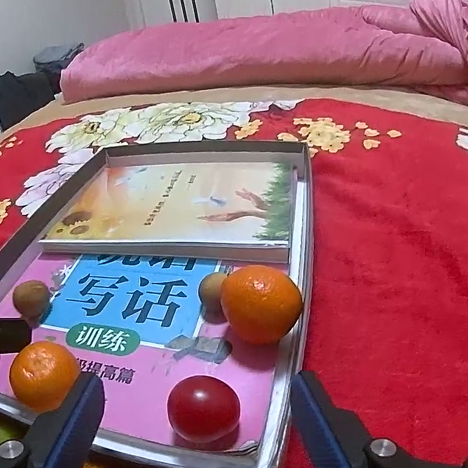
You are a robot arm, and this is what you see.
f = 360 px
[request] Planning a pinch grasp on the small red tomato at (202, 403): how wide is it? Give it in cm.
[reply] ~3.1 centimetres.
